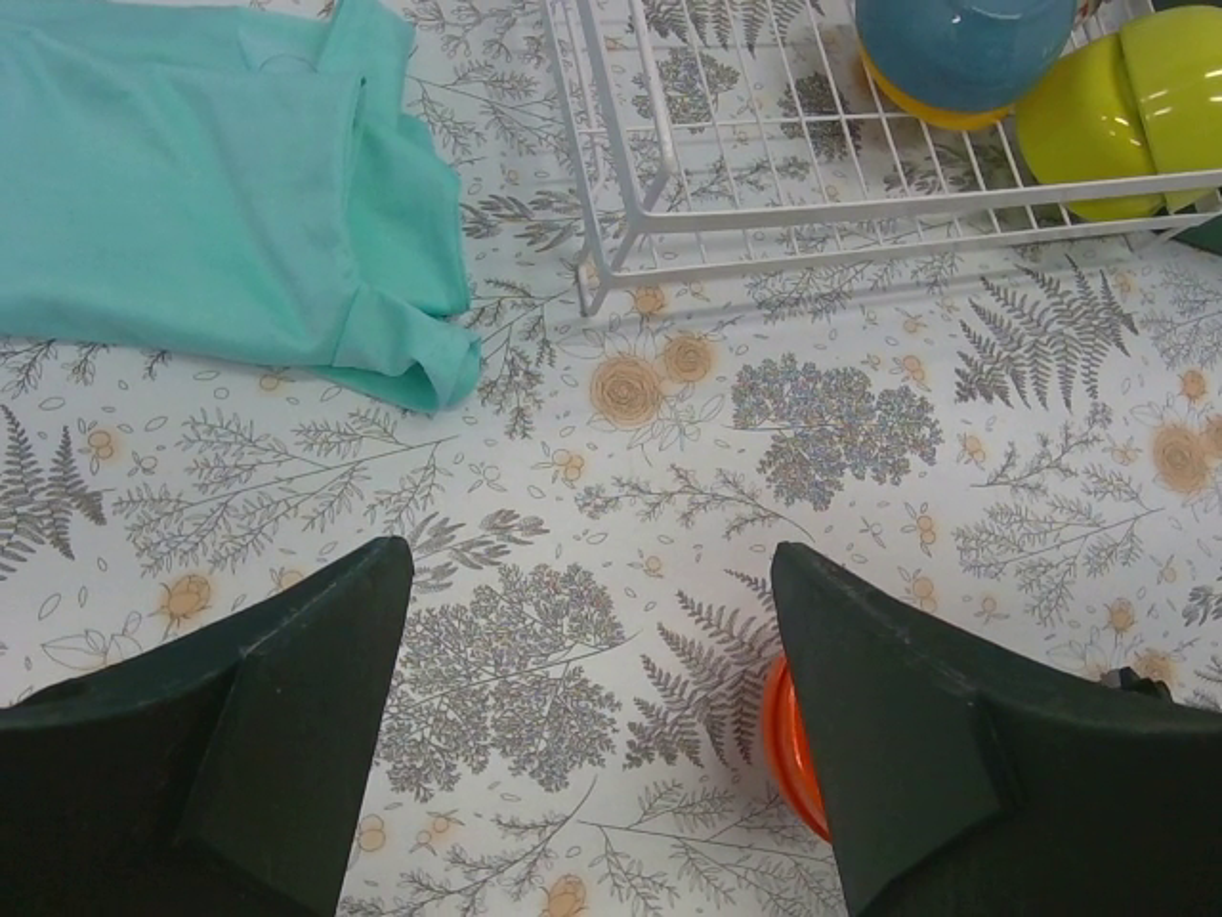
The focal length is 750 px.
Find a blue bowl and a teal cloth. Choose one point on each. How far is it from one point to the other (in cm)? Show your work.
Blue bowl: pixel (961, 56), depth: about 38.5 cm
Teal cloth: pixel (231, 195), depth: about 35.4 cm
Offset in the image plane: about 37.3 cm
Depth offset = 38.5 - 35.4 = 3.1 cm
Distance = sqrt(offset in the image plane^2 + depth offset^2) = sqrt(37.3^2 + 3.1^2) = 37.4 cm
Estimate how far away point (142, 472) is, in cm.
34.3
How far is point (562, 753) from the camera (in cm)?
35.6
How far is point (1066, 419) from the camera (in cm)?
46.1
